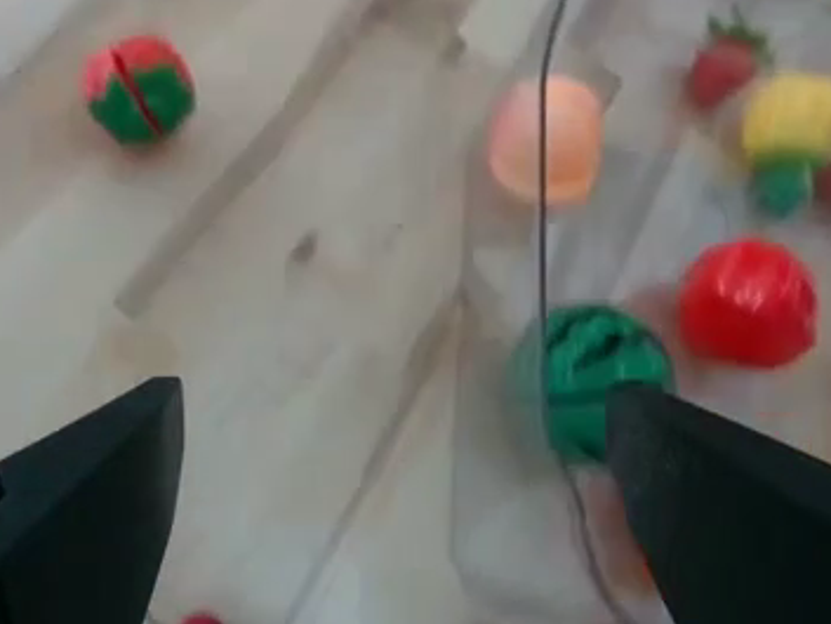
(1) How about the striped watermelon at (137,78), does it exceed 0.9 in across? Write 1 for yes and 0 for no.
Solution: 1
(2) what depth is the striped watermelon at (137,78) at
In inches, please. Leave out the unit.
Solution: 11.4
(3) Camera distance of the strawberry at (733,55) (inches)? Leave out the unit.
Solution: 16.0
